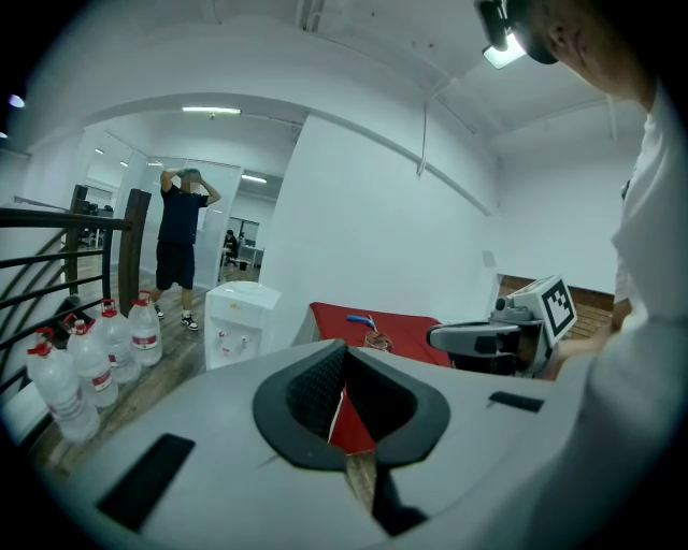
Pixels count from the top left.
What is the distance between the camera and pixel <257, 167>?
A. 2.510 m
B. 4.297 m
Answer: A.
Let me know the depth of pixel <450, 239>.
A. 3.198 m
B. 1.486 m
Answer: B.
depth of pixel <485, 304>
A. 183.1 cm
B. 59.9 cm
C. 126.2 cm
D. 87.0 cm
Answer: A.
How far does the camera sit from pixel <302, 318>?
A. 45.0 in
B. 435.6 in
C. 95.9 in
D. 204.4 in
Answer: A.
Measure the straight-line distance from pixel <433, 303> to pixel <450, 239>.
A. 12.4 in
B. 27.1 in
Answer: B.
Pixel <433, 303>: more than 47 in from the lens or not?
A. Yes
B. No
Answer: A.
